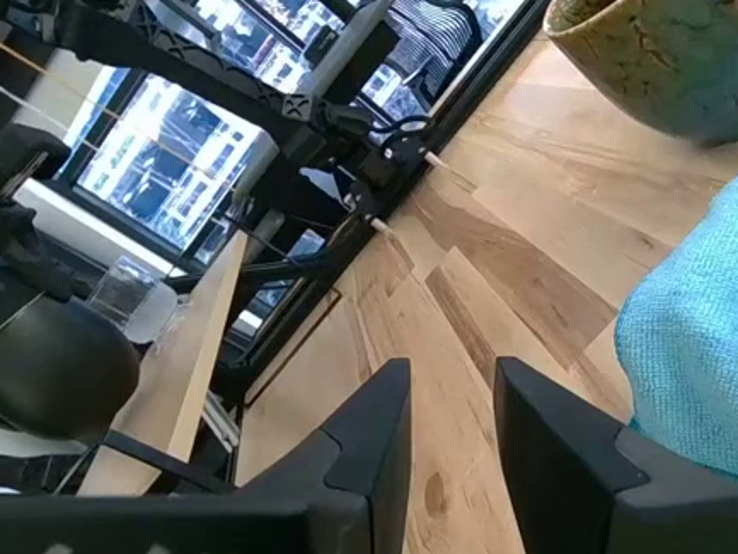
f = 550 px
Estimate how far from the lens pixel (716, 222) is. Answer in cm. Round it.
20 centimeters
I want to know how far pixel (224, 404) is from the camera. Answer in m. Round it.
0.78 meters
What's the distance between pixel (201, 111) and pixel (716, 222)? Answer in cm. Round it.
351 centimeters
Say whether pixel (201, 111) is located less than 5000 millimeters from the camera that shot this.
Yes
